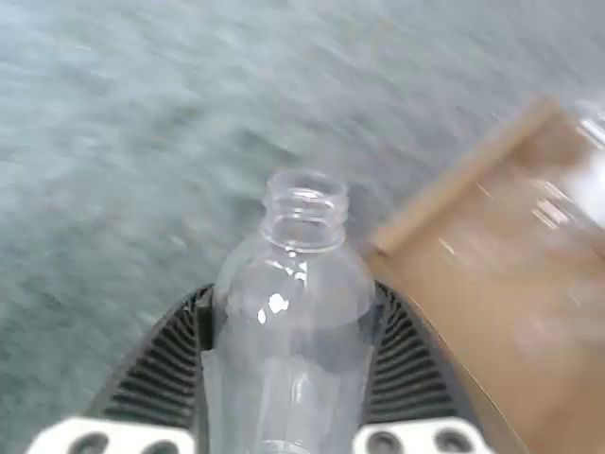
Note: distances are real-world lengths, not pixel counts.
Measured point to point, the spot at column 79, row 182 and the spot at column 535, row 61 are 32.7 centimetres apart.
From the lens, the spot at column 403, row 111 is about 29.1 centimetres away.
Between the spot at column 28, row 327 and the spot at column 535, row 61, the more distant from the lens is the spot at column 535, row 61.
Measured point to point, the spot at column 127, row 258 and the spot at column 25, row 326 are 6.0 centimetres apart.
The distance between the lens and the spot at column 127, row 258 is 23.9 centimetres.
As for the spot at column 426, row 44 and the spot at column 79, row 182, the farther away is the spot at column 426, row 44.
The distance between the lens and the spot at column 25, row 326 is 22.3 centimetres.
